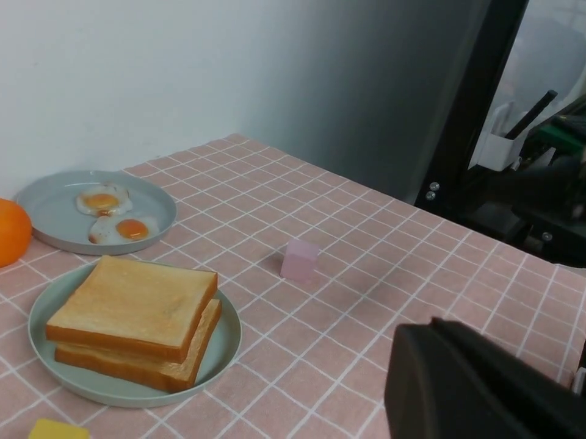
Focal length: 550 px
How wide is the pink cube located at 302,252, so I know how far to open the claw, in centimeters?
3.7 cm.
